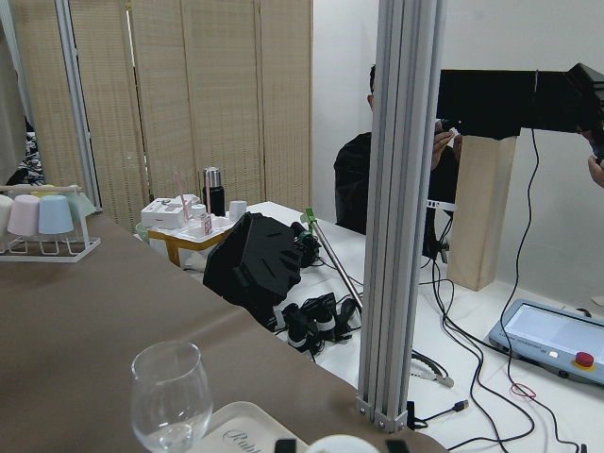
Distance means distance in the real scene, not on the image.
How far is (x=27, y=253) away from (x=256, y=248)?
59.7 centimetres

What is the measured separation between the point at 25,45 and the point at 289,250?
135.6 cm

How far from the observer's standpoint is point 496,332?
912 millimetres

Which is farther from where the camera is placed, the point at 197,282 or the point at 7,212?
the point at 7,212

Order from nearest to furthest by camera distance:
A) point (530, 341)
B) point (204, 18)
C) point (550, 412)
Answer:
point (550, 412), point (530, 341), point (204, 18)

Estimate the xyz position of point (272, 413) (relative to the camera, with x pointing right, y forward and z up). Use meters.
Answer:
(-0.043, 0.607, -0.263)

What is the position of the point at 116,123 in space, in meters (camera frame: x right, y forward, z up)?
(-0.769, 1.799, 0.420)

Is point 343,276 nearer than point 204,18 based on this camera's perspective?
Yes

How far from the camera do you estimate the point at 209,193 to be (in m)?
1.379

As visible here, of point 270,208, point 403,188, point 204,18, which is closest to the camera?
point 403,188

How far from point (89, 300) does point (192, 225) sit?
417 millimetres

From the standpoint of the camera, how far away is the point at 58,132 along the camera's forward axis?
1.777 meters

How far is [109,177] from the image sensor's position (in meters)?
1.843

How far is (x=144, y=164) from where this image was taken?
1.910 meters

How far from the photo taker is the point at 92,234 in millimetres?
1256

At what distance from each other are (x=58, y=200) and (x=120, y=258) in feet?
0.651

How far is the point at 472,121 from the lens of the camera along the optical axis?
103.1cm

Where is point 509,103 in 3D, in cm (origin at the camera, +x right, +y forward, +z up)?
(45.0, 95.2, 26.6)

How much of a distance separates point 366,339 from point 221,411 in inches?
9.01

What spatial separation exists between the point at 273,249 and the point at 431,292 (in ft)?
1.422

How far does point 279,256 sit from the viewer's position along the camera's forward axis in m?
1.049

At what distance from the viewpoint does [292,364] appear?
0.707 meters

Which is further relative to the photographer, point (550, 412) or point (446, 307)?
point (446, 307)
